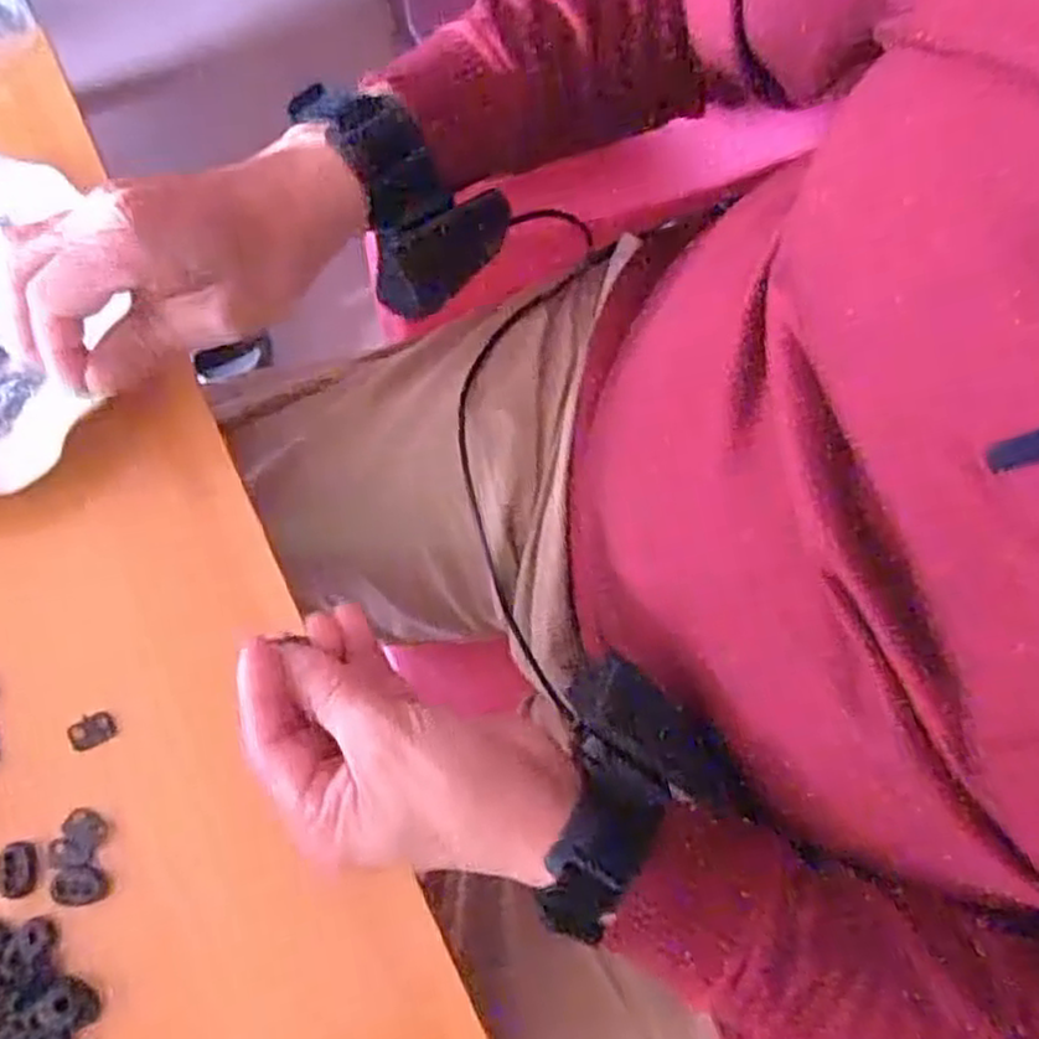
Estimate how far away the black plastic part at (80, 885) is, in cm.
36.3
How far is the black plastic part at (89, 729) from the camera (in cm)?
37.9
